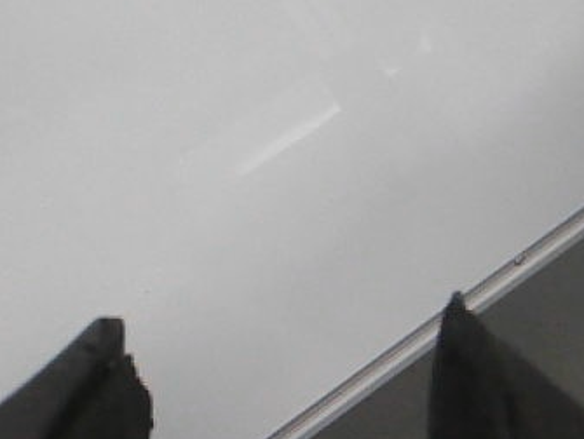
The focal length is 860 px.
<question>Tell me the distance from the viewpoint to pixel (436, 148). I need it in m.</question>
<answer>Roughly 0.382 m.</answer>
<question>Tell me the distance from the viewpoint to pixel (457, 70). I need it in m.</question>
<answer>Roughly 0.364 m.</answer>
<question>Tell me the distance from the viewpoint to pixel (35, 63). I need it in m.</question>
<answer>Roughly 0.286 m.</answer>
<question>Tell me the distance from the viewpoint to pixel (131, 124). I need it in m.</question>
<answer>Roughly 0.312 m.</answer>
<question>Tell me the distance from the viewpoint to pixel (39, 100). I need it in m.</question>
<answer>Roughly 0.292 m.</answer>
